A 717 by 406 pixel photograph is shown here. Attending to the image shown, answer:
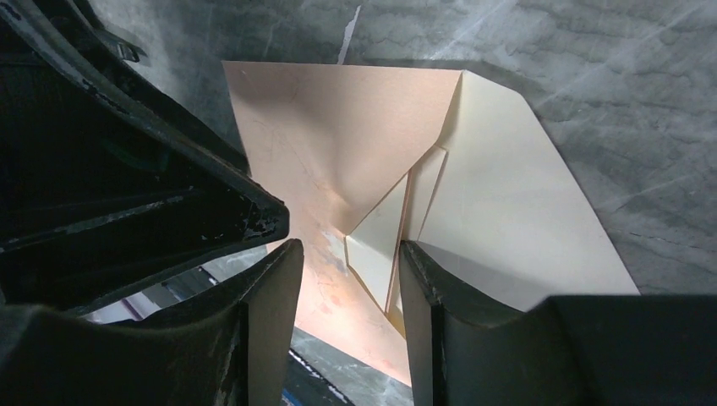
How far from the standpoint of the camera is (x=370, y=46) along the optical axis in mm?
122

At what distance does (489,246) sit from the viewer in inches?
5.21

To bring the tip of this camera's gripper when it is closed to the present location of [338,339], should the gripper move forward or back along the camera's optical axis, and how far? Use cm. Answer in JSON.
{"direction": "forward", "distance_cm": 6.6}

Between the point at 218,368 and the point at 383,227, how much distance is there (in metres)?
0.10

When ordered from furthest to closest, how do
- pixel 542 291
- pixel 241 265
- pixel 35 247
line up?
pixel 241 265 → pixel 542 291 → pixel 35 247

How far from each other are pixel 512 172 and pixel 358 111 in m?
0.06

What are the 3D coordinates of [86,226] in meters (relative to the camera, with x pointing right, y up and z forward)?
(-0.074, -0.007, 0.096)

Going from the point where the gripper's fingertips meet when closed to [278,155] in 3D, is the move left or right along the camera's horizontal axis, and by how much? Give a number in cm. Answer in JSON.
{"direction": "left", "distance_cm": 3.4}

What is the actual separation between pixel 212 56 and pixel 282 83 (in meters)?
0.04

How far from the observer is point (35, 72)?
0.08 meters

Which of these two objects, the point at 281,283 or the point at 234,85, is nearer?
the point at 281,283

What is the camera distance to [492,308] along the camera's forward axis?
76 millimetres

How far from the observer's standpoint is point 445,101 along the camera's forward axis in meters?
0.12

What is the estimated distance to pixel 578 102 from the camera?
9.7 centimetres

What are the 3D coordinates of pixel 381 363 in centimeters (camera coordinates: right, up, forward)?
(0.9, -8.9, 20.2)

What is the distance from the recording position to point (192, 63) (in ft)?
0.57

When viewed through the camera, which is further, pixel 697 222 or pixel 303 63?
pixel 303 63

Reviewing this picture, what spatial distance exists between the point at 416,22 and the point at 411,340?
9.6cm

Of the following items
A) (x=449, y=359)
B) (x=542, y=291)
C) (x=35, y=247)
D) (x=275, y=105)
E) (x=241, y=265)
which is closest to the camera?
(x=449, y=359)

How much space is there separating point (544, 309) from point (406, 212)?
0.11 m

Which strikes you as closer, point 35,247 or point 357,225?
point 35,247

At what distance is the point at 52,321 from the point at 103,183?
7.8 centimetres

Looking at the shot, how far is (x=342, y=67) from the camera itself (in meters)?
0.13

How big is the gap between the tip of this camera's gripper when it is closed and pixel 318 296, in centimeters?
6.6

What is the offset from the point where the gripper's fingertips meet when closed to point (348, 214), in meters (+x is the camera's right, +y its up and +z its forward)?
(-0.001, 0.013, 0.009)

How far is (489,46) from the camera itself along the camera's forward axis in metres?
0.10

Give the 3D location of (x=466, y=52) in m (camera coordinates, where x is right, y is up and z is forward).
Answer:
(0.029, 0.043, 0.107)
